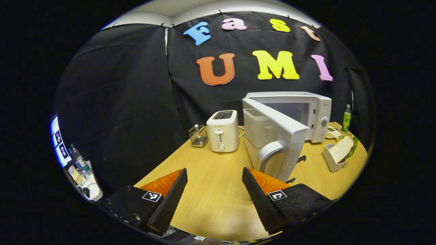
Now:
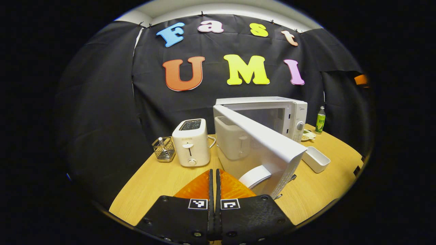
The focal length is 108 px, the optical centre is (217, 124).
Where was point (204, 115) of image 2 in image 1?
[237, 107]
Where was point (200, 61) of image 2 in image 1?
[230, 57]
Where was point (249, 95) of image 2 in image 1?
[279, 89]
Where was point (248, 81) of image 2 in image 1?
[278, 76]
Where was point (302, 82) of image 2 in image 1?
[331, 78]
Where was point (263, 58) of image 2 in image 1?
[290, 53]
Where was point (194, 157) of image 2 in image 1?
[223, 142]
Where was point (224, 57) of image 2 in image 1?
[253, 53]
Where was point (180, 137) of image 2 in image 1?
[213, 124]
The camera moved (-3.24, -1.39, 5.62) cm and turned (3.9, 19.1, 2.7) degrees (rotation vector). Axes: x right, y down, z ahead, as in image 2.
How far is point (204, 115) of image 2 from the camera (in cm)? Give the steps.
Match in image 1: (237, 107)
Lens distortion: small
Without the rotation = (237, 107) rotated by (-3.9, -19.1, -2.7) degrees = (200, 115)
Disparity in x = 200 - 204 = -4 px, too small to triangulate
Estimated depth ≈ 76.8 cm
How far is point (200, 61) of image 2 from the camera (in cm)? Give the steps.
Match in image 1: (230, 57)
Lens distortion: too large to triangulate
Estimated depth ≈ 66.5 cm
